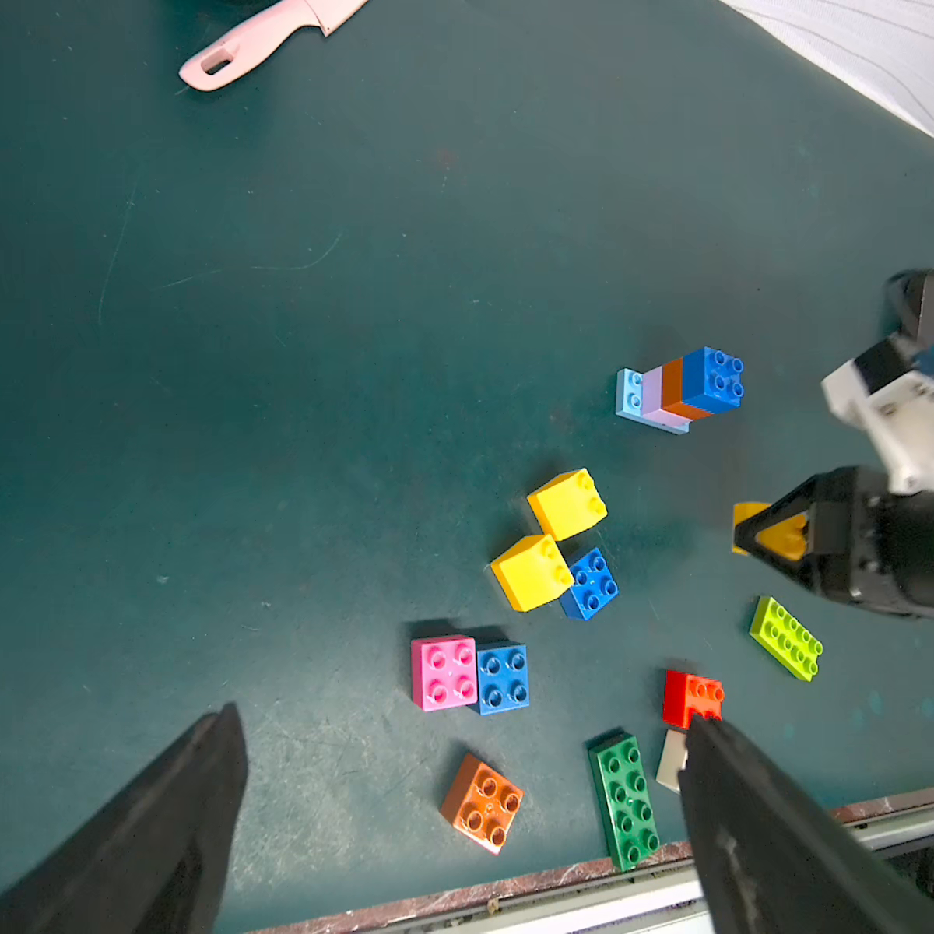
(1) What's the left-right separation from the fingertips to the small orange lego brick seen at <481, 805>?
Solution: Right: 8 millimeters.
(2) Please report the up or down distance, in the wrist camera image, between the gripper's pointing line and the small orange lego brick seen at <481, 805>.
Solution: Down: 192 millimeters.
(3) Going 60 millimeters along the direction the fingers point: short of the small orange lego brick seen at <481, 805> still?
Solution: Yes.
